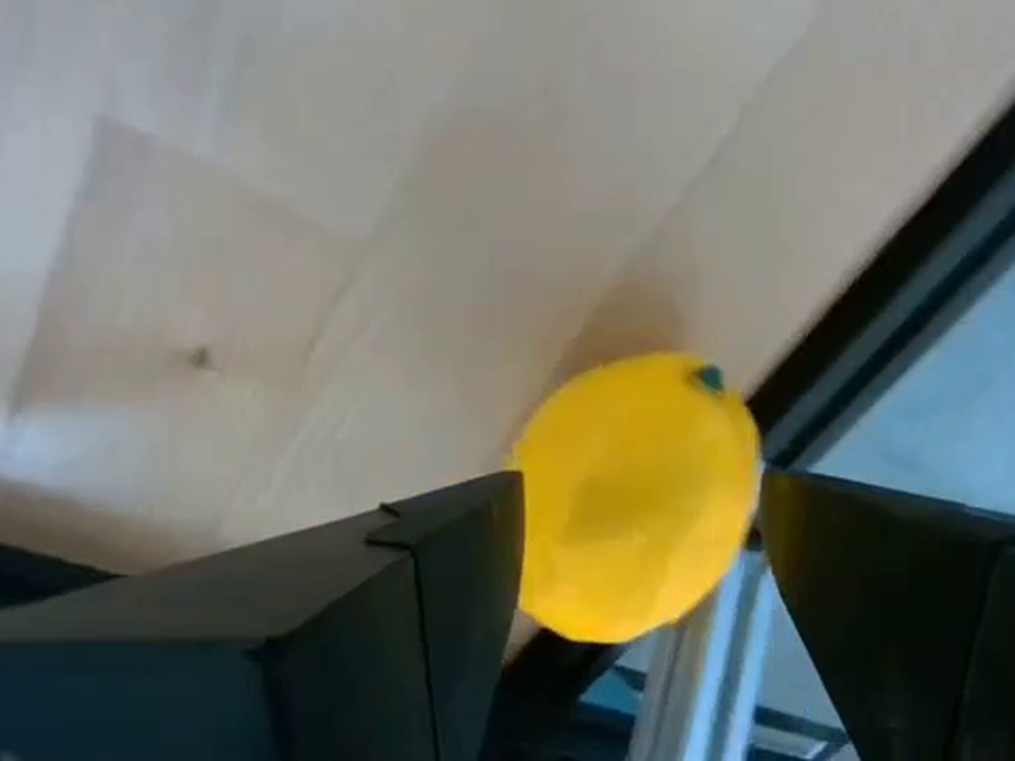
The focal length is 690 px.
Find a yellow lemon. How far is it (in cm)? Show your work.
Pixel: (637, 453)
Opposite edges: (629, 359), (646, 631)
Size in the image = sqrt((646 - 629)^2 + (631 - 359)^2) = 273 px
Real size: about 4.7 cm
Distance = focal length * real size / size in the image = 690 * 4.7 / 273 = 11.9 cm
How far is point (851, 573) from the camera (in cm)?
8.3
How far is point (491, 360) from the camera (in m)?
0.14
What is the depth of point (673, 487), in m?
0.11
